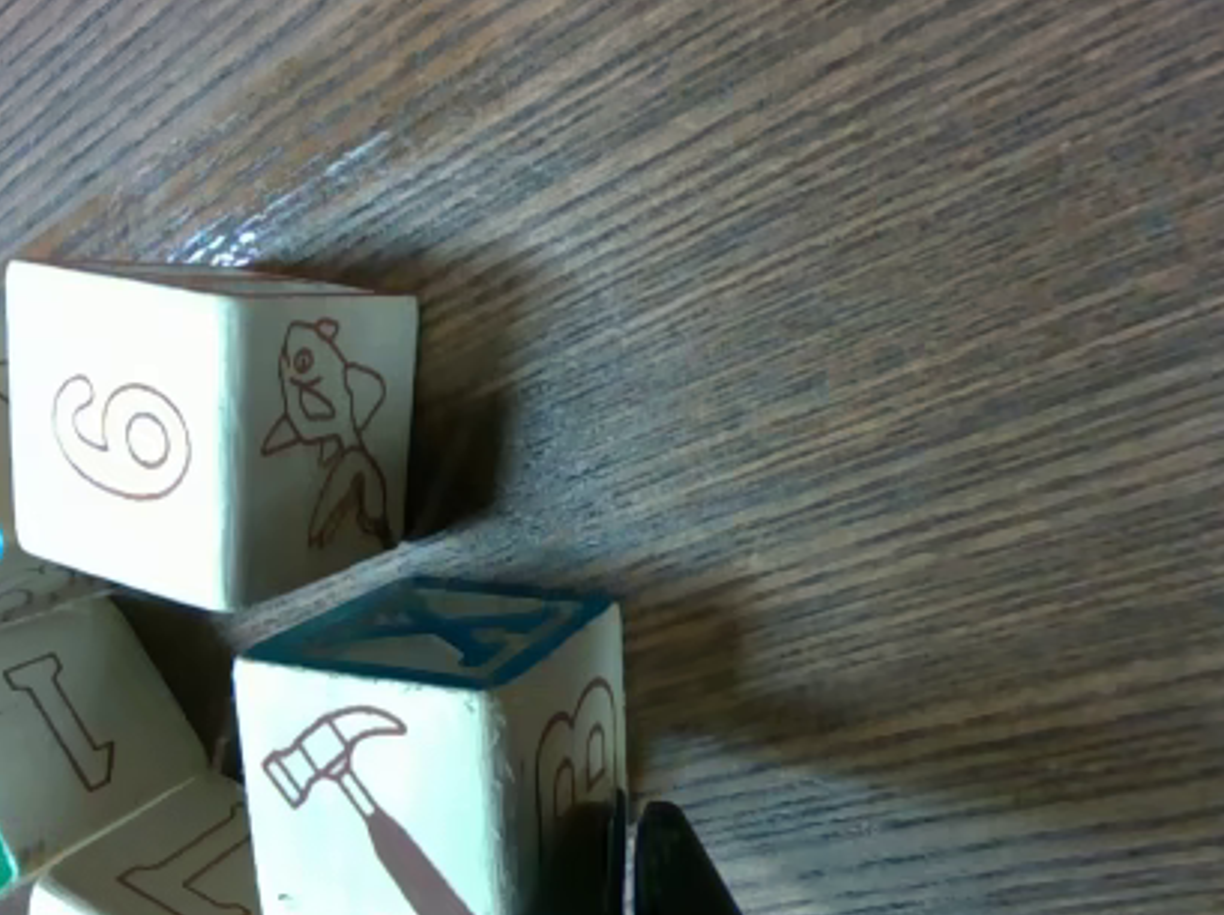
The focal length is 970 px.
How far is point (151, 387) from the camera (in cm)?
8.9
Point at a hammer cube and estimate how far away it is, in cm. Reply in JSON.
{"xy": [435, 701], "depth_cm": 8.4}
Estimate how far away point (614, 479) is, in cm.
10.7
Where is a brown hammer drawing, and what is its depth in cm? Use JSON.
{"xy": [309, 763], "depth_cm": 9.1}
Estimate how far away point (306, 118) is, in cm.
11.2
